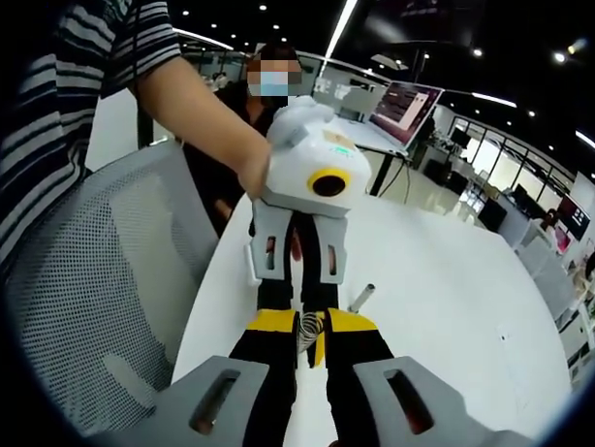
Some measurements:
Please tell me the depth of the point at <468, 153> as seen from the camera.
=> 11.3 ft
Measure the point at <421, 150> to the point at <157, 144>, straight line.
=> 15.8 ft
I'd like to know the distance between the point at <468, 153> and the point at <327, 48>.
=> 14.2 ft
